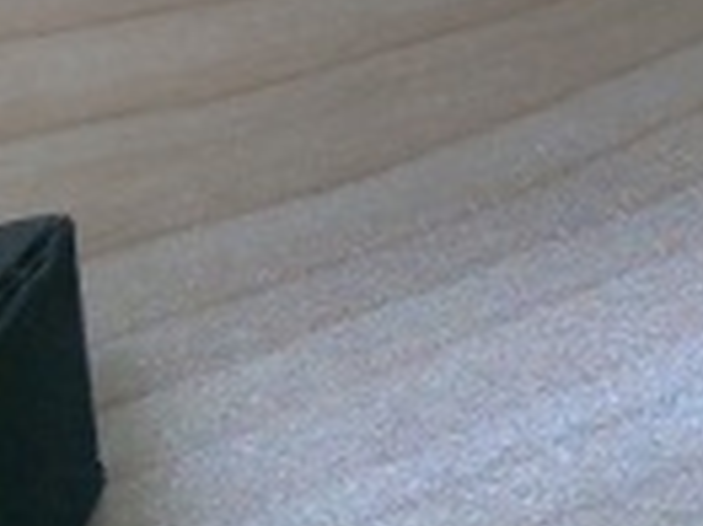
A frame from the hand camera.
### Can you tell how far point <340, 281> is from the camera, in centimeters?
11.3

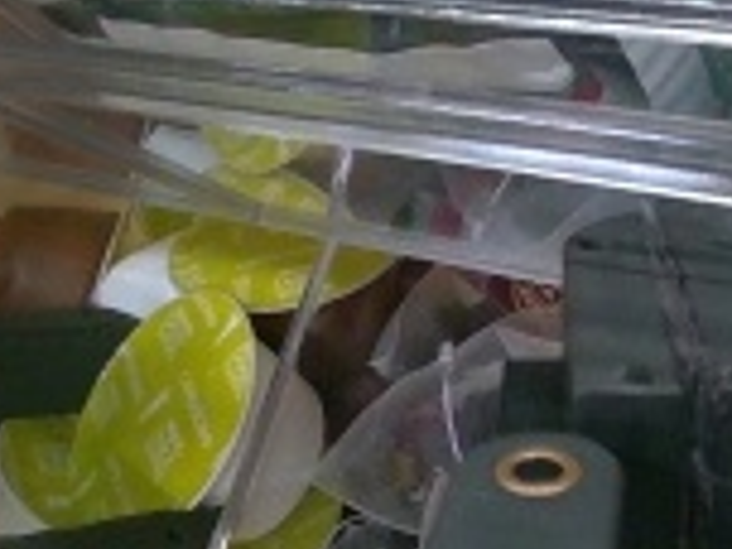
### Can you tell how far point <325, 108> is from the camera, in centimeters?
12.6

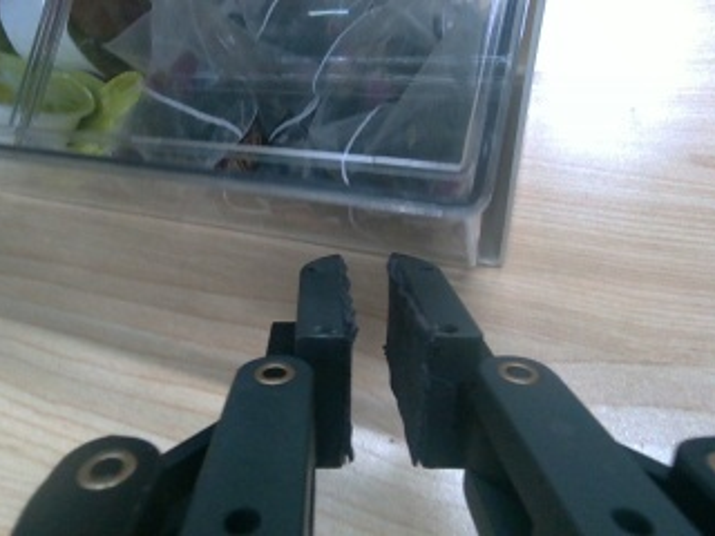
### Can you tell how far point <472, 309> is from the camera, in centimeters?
17.1

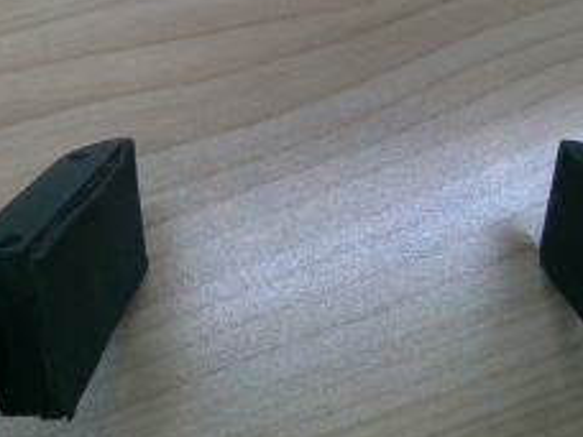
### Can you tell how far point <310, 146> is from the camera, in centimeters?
11.4

